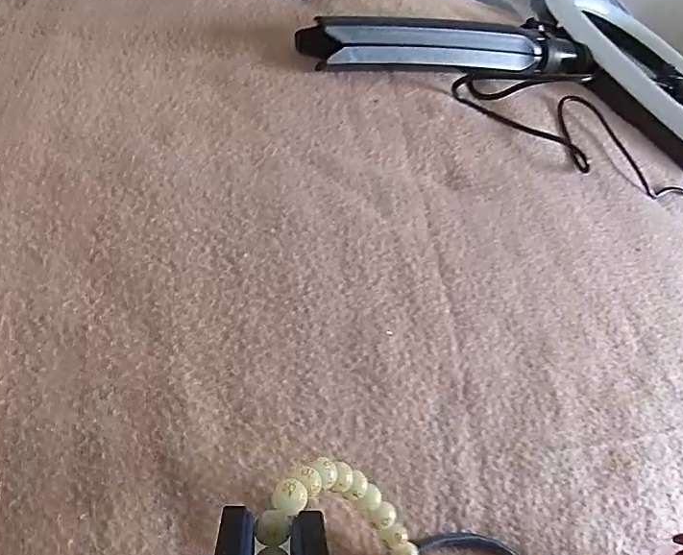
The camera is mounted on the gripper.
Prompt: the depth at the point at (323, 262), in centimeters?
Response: 20.7cm, roughly.

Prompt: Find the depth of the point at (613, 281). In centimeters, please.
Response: I'd estimate 27.0cm.

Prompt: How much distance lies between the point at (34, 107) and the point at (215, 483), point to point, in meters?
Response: Close to 0.162m.

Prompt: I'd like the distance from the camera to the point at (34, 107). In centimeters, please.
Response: It's 20.5cm away.

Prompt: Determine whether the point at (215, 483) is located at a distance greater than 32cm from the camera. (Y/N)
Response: N.

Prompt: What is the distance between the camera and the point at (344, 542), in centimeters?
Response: 15.4cm from the camera.

